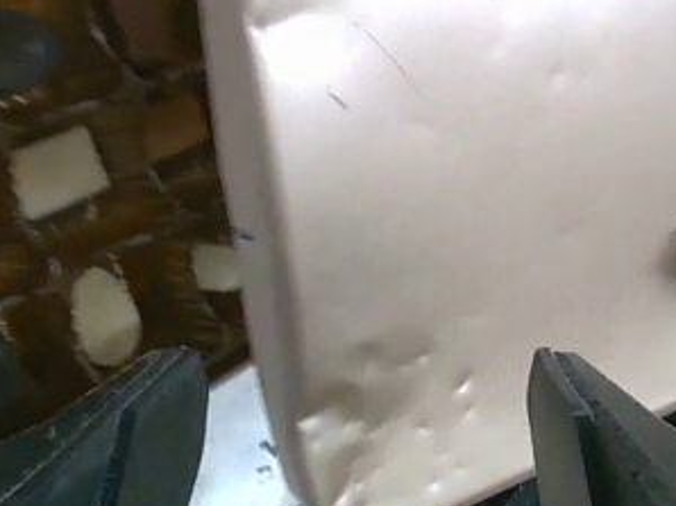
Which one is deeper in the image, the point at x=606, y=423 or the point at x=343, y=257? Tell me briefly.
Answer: That's the point at x=343, y=257.
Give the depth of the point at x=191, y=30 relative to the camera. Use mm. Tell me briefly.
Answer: It's about 295mm away.
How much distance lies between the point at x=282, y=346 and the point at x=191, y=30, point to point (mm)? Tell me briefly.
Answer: approx 155mm
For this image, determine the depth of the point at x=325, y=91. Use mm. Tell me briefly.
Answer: Somewhere near 163mm.
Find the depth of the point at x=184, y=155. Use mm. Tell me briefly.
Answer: Estimated at 294mm.
